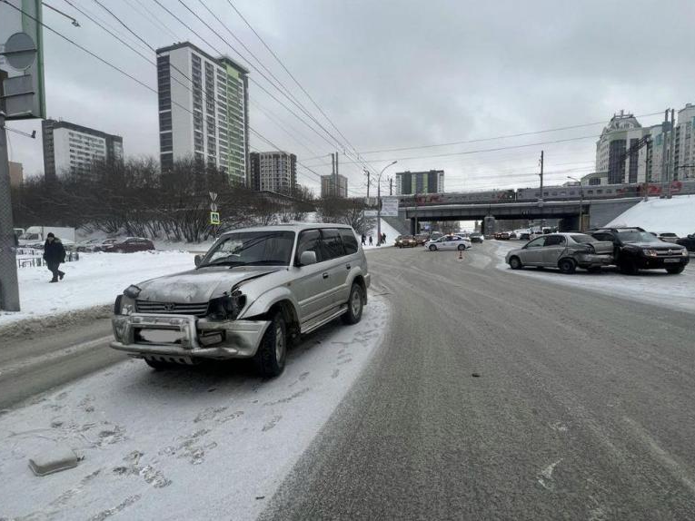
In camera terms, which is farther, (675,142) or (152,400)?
(675,142)

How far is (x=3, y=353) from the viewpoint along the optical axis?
6083 millimetres

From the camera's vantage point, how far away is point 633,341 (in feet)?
18.6

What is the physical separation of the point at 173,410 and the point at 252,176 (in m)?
37.4

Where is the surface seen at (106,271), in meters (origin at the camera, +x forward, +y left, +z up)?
(17.39, 9.74, -0.46)

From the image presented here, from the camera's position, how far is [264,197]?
162 feet

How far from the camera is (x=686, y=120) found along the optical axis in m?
51.3

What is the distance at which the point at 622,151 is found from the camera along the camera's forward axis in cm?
6544

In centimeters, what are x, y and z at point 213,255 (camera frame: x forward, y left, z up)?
(603, 189, 7)

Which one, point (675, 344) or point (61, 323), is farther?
point (61, 323)

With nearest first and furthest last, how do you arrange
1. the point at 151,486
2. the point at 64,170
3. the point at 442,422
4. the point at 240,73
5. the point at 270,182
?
the point at 151,486
the point at 442,422
the point at 240,73
the point at 270,182
the point at 64,170

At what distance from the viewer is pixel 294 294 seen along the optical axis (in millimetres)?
5142

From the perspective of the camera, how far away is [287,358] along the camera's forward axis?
17.7ft

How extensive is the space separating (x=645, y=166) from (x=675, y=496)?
232ft

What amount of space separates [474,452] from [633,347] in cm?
385

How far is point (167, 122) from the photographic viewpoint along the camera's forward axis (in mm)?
26764

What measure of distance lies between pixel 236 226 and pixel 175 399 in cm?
4528

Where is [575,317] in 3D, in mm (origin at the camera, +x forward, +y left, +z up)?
(7352, -4112, -1022)

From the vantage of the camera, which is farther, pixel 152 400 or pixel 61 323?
pixel 61 323

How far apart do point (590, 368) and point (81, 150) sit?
4997 cm

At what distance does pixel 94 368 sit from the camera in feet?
17.1

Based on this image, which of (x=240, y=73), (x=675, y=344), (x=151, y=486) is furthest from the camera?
(x=240, y=73)

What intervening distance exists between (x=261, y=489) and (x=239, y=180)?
4524 centimetres
